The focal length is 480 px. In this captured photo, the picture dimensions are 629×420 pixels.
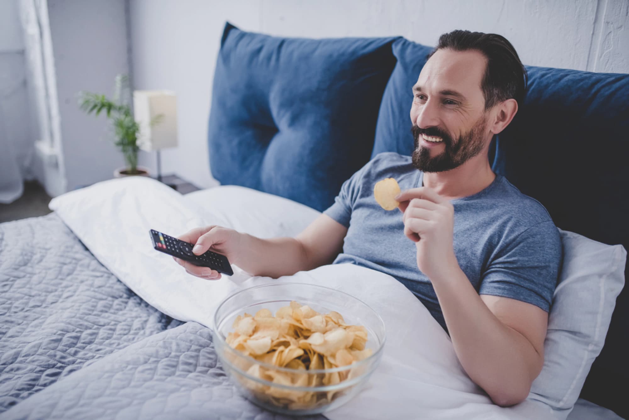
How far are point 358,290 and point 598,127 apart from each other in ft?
1.80

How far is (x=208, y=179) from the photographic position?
2533 mm

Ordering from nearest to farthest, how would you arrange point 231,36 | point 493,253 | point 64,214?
point 493,253
point 64,214
point 231,36

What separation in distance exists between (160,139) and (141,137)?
0.14 m

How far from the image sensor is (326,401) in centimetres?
65

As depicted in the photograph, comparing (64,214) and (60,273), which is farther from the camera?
(64,214)

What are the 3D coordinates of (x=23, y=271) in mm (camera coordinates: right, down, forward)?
(-679, 144, 1129)

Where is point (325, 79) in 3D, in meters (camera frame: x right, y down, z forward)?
(0.03, -0.38, 1.40)

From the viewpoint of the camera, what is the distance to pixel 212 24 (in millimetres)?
2271

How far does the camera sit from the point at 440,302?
80 cm

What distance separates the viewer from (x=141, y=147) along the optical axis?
7.69 feet

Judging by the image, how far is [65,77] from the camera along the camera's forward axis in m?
2.66

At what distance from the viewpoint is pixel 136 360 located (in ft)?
2.47

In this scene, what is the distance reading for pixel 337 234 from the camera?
49.8 inches

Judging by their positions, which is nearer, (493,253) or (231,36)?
(493,253)

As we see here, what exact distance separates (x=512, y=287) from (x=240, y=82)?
3.79 feet

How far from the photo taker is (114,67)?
2848mm

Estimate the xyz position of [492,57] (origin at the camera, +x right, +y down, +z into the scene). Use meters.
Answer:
(0.36, -0.31, 0.98)

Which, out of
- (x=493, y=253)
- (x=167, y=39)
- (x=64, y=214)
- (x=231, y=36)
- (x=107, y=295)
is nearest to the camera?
(x=493, y=253)

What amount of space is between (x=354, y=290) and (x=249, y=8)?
1554 mm

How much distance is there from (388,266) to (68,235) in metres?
0.88

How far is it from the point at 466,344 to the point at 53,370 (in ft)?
2.28

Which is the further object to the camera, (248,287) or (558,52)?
(558,52)
